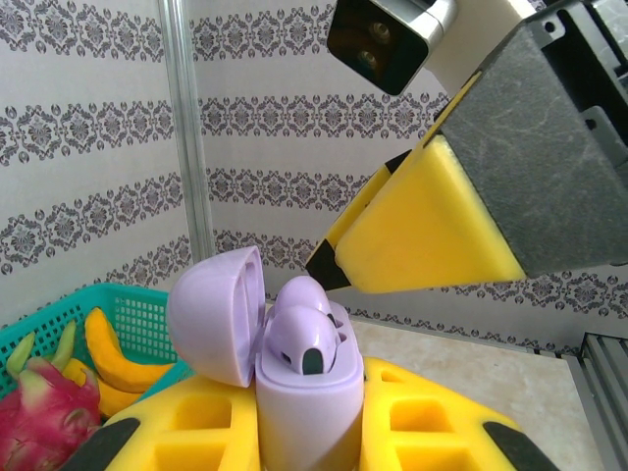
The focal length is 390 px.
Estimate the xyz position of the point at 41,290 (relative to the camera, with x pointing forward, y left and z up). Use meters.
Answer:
(0.540, 0.376, -0.074)

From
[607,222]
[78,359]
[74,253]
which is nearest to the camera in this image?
[607,222]

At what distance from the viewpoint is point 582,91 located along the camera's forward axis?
0.100 meters

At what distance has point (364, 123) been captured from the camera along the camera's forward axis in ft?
2.098

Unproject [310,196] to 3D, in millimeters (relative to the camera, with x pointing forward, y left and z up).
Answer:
(723, -6, 78)

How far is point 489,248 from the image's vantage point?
8.0 cm

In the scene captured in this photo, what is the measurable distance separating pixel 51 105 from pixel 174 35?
26.9 centimetres

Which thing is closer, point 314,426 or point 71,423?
point 314,426

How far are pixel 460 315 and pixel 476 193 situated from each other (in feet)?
2.197

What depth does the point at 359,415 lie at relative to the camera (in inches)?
2.65

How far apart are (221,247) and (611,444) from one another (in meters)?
0.706

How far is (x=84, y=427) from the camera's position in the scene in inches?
14.91

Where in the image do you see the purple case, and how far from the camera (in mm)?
(306, 427), 64 mm

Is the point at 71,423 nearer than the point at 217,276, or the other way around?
the point at 217,276

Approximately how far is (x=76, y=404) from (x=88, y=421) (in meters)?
0.021

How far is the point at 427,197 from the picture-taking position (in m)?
0.084

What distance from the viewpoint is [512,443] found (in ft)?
0.187

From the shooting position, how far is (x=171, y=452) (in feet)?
0.185
